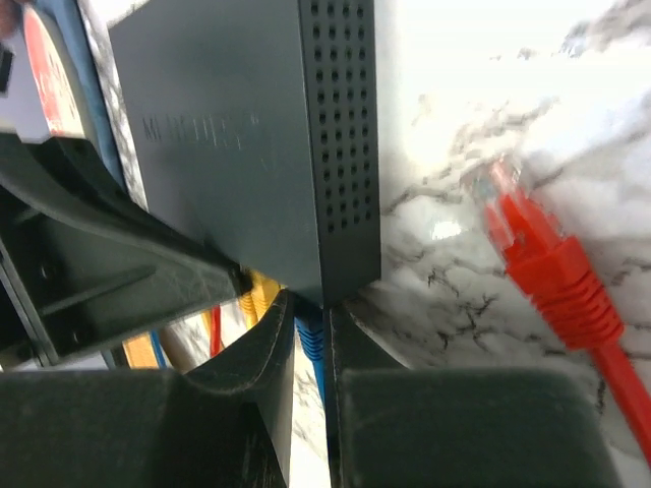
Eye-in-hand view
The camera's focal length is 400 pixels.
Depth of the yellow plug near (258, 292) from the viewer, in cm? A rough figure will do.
17 centimeters.
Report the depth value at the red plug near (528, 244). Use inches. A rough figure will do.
3 inches.
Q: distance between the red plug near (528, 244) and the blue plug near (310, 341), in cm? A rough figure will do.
9 centimeters.
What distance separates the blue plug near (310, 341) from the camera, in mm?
145 millimeters.
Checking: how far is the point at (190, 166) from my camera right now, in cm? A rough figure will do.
17 centimeters.
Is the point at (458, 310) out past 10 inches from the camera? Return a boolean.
False
